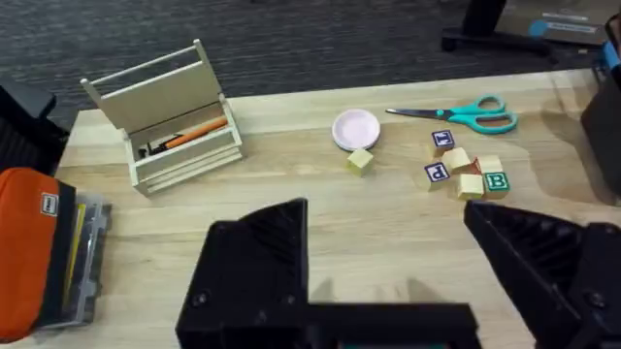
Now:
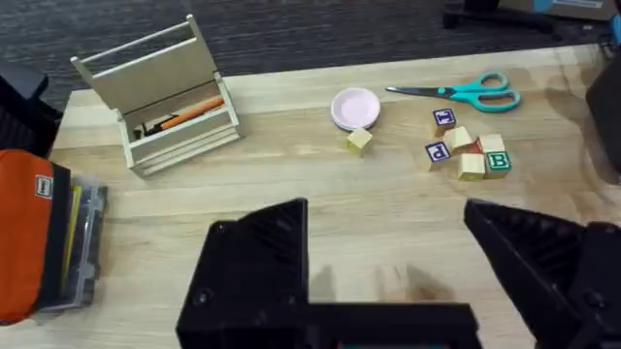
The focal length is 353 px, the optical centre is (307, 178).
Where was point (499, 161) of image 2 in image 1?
[497, 181]
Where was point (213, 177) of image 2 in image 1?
[216, 196]
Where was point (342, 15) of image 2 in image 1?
[342, 39]
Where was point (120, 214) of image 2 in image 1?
[123, 232]
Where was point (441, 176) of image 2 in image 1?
[441, 196]
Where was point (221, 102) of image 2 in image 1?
[225, 122]
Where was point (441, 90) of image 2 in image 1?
[439, 112]
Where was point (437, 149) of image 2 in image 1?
[436, 170]
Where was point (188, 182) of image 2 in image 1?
[191, 201]
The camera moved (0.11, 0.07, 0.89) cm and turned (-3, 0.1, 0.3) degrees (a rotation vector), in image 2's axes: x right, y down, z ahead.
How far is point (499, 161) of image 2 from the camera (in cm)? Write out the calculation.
In image 1: (497, 181)
Lens distortion: small
Corrected for the turn = (497, 181) rotated by (3, -0.1, -0.3) degrees = (496, 162)
Shift in x = 496 - 499 = -3 px, too small to triangulate
Estimated depth ~ 50.1 cm
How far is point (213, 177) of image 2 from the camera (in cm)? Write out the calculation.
In image 1: (216, 196)
Lens distortion: small
Corrected for the turn = (216, 196) rotated by (3, -0.1, -0.3) degrees = (216, 178)
Shift in x = 216 - 213 = 3 px, too small to triangulate
Estimated depth ~ 57.9 cm
